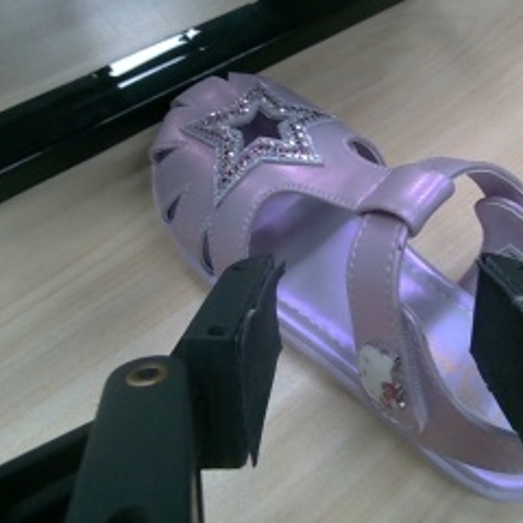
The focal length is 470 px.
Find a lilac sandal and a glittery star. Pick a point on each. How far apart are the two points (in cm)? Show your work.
Lilac sandal: at (277, 186), depth ≈ 13.4 cm
Glittery star: at (256, 131), depth ≈ 14.5 cm
Offset in the image plane ≈ 2.0 cm
Depth offset = 14.5 − 13.4 = 1.1 cm
Distance = √(offset in the image plane² + depth offset²) = √(2.0² + 1.1²) = 2.3 cm
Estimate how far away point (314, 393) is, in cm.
15.9
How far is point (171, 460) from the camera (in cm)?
5.3
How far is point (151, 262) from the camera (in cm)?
17.4
